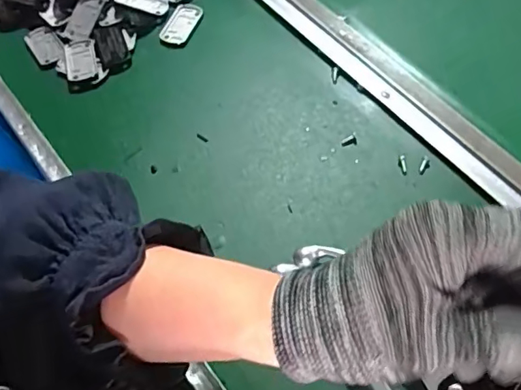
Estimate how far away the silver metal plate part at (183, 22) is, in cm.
51.1
